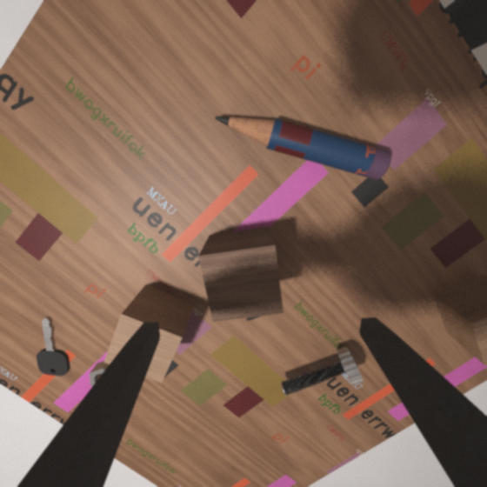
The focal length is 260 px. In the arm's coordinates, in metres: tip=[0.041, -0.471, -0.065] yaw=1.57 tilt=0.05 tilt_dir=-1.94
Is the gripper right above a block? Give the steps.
Block: pixel (466, 315)
Where the gripper would land: (259, 309)
Gap right in the picture: about 0.123 m
Gap up in the picture: about -0.011 m
Picture right, in the arm's axes = (cos(yaw), sin(yaw)) = (cos(1.57), sin(1.57)) = (0.001, 1.000)
Picture up, in the arm's axes = (-sin(yaw), cos(yaw)) = (-1.000, 0.001)
Move = gap right * picture right + gap up * picture up = 0.123 * (0.001, 1.000) + (-0.011) * (-1.000, 0.001) = (0.011, 0.123) m
Target = tip + move = (0.041, -0.471) + (0.011, 0.123) = (0.052, -0.348) m
Distance to move = sqrt(0.011^2 + 0.123^2) = 0.123 m
Lined up (within 0.02 m)? 0.123 >= 0.02, so no
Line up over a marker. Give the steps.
Marker: pixel (313, 145)
Where the gripper would land: (259, 309)
Gap right in the picture: about 0.029 m
Gap up in the picture: about 0.084 m
Picture right, in the arm's axes = (cos(yaw), sin(yaw)) = (cos(1.57), sin(1.57)) = (0.001, 1.000)
Picture up, in the arm's axes = (-sin(yaw), cos(yaw)) = (-1.000, 0.001)
Move = gap right * picture right + gap up * picture up = 0.029 * (0.001, 1.000) + 0.084 * (-1.000, 0.001) = (-0.084, 0.029) m
Target = tip + move = (0.041, -0.471) + (-0.084, 0.029) = (-0.043, -0.442) m
Distance to move = sqrt((-0.084)^2 + 0.029^2) = 0.089 m
Already lined up (within 0.02 m)? 0.089 >= 0.02, so no
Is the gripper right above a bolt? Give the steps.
Bolt: pixel (327, 373)
Where the gripper would land: (259, 309)
Gap right in the picture: about 0.050 m
Gap up in the picture: about -0.066 m
Picture right, in the arm's axes = (cos(yaw), sin(yaw)) = (cos(1.57), sin(1.57)) = (0.001, 1.000)
Picture up, in the arm's axes = (-sin(yaw), cos(yaw)) = (-1.000, 0.001)
Move = gap right * picture right + gap up * picture up = 0.050 * (0.001, 1.000) + (-0.066) * (-1.000, 0.001) = (0.066, 0.050) m
Target = tip + move = (0.041, -0.471) + (0.066, 0.050) = (0.107, -0.421) m
Distance to move = sqrt(0.066^2 + 0.050^2) = 0.083 m
Lined up (within 0.02 m)? 0.083 >= 0.02, so no
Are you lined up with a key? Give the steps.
Key: pixel (51, 356)
Where the gripper would land: (259, 309)
Gap right in the picture: about -0.155 m
Gap up in the picture: about -0.063 m
Picture right, in the arm's axes = (cos(yaw), sin(yaw)) = (cos(1.57), sin(1.57)) = (0.001, 1.000)
Picture up, in the arm's axes = (-sin(yaw), cos(yaw)) = (-1.000, 0.001)
Move = gap right * picture right + gap up * picture up = -0.155 * (0.001, 1.000) + (-0.063) * (-1.000, 0.001) = (0.063, -0.155) m
Target = tip + move = (0.041, -0.471) + (0.063, -0.155) = (0.104, -0.626) m
Distance to move = sqrt(0.063^2 + (-0.155)^2) = 0.167 m
Lined up (within 0.02 m)? 0.167 >= 0.02, so no
